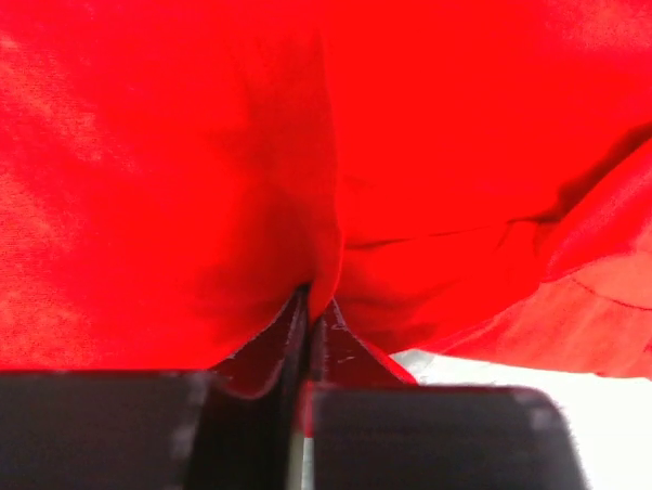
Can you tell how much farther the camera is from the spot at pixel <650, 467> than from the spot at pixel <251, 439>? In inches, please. 12.1 inches
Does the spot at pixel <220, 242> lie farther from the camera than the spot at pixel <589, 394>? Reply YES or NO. NO
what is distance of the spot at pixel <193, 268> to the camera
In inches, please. 5.4 inches
